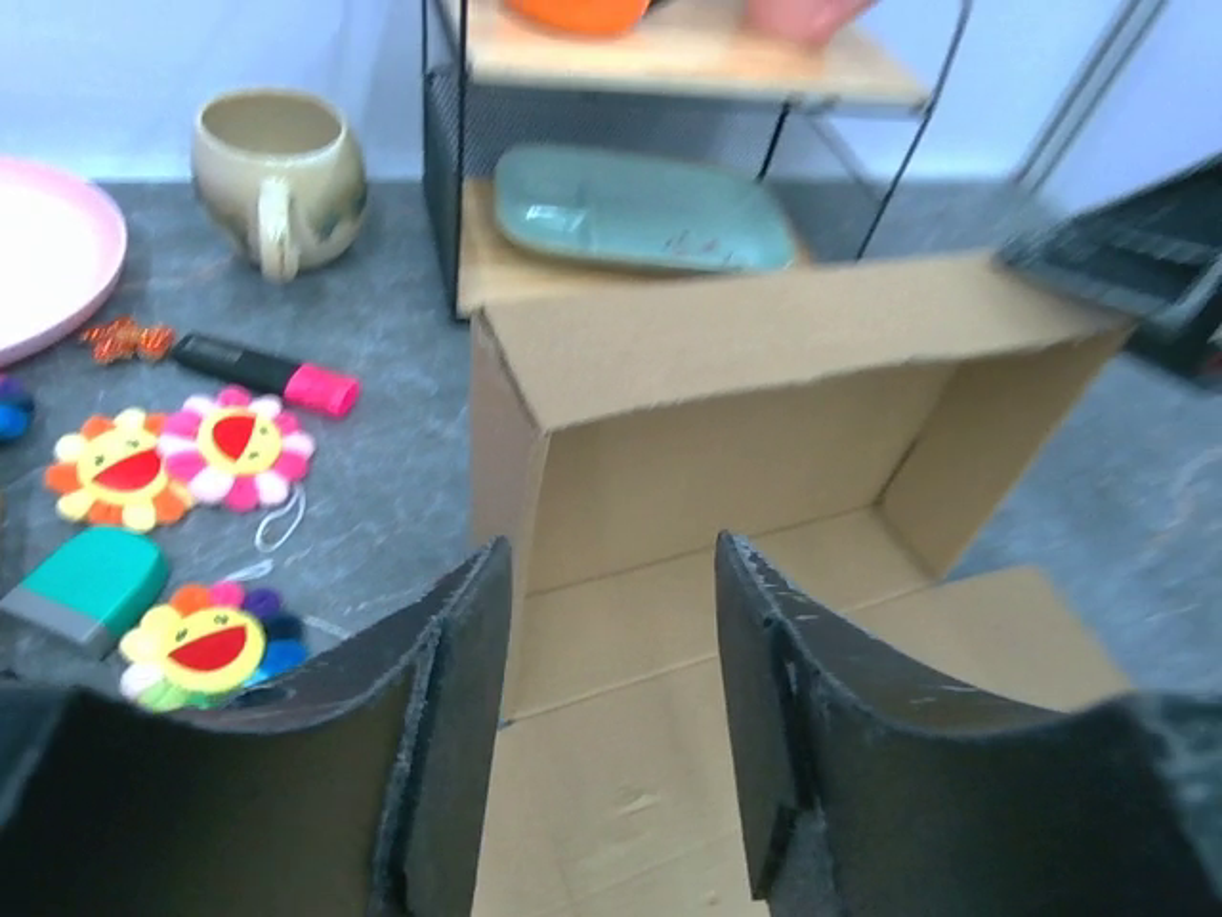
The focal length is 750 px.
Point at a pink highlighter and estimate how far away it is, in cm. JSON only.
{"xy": [319, 390], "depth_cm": 41.6}
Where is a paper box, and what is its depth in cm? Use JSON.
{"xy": [842, 415], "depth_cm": 37.2}
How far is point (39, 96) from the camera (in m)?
0.493
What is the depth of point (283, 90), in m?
0.465
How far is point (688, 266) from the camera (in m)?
0.531
